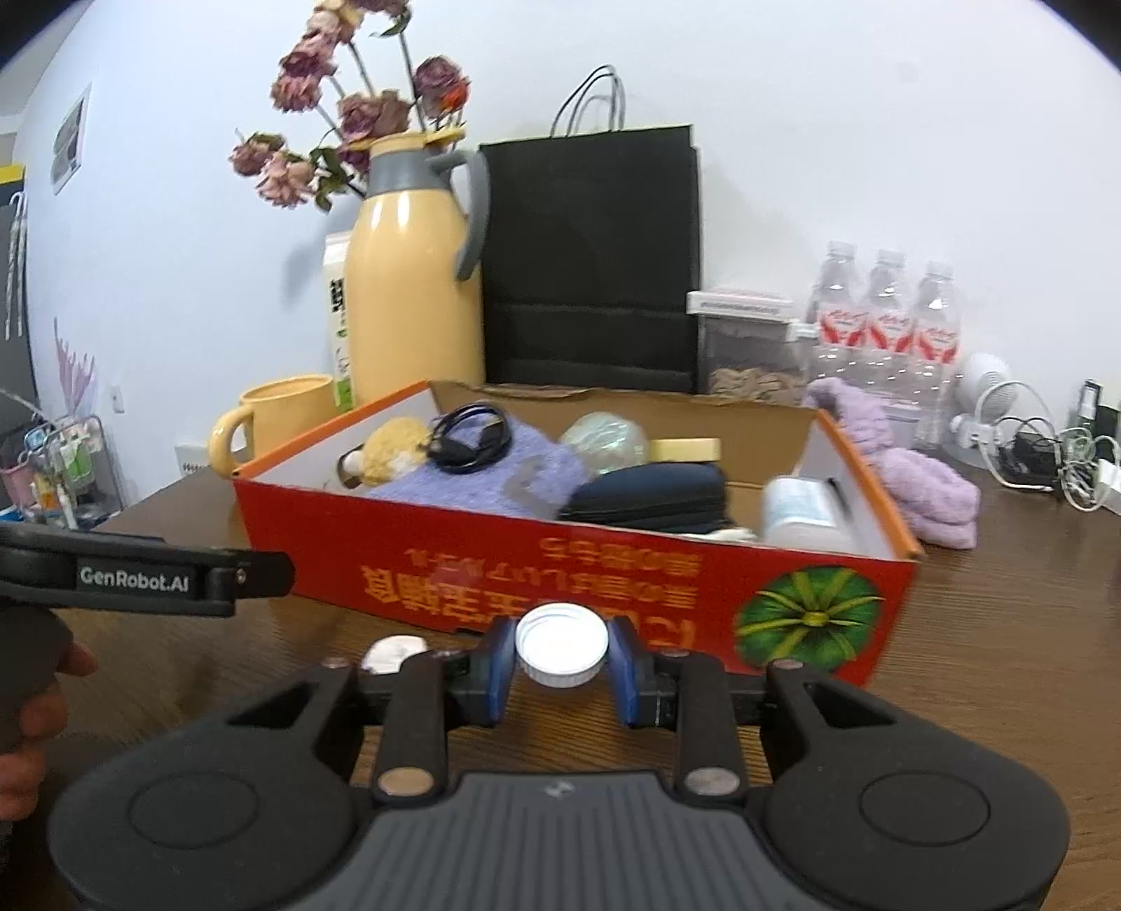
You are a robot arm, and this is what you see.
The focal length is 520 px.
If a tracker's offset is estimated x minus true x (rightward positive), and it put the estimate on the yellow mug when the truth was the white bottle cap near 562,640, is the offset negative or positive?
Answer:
negative
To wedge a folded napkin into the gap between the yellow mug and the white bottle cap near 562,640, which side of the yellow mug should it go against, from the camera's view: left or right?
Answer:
right
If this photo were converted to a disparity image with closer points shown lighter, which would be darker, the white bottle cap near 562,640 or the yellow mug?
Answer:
the yellow mug
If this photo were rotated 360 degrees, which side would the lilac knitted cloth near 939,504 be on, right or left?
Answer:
right
